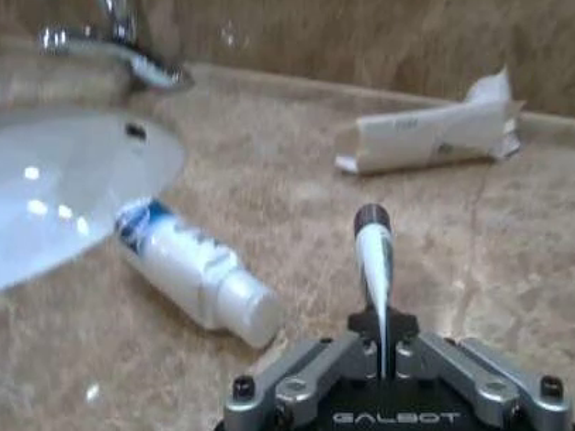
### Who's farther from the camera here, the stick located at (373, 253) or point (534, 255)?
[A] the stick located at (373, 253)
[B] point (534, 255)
B

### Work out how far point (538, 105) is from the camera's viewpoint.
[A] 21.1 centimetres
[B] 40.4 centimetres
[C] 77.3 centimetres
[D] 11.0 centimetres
B

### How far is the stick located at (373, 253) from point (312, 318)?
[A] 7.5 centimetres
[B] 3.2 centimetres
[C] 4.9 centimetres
A

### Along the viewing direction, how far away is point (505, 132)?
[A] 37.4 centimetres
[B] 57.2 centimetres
A

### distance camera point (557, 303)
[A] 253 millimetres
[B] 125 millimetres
A

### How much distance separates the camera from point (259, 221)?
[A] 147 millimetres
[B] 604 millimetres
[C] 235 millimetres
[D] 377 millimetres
D

